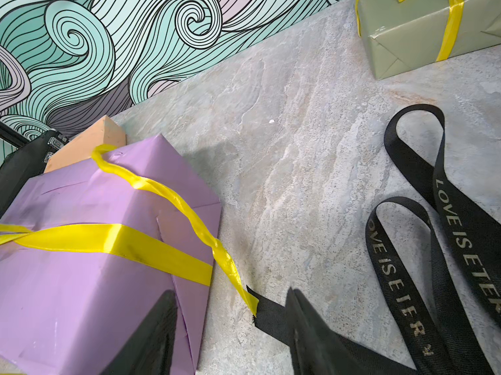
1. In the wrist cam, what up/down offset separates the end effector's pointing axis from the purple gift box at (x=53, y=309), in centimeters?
4.7 centimeters down
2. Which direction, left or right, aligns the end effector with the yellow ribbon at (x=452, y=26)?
right
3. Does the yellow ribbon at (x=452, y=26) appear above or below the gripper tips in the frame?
above
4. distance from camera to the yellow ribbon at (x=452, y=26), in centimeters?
about 23.7 centimeters
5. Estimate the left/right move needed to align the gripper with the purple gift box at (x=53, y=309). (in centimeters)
11.0 centimeters left
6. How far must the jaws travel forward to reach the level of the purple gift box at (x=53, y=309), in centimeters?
about 2.7 centimeters
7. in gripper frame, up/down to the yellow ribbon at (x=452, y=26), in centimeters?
11.5 centimeters up
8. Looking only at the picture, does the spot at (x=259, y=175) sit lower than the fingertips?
no
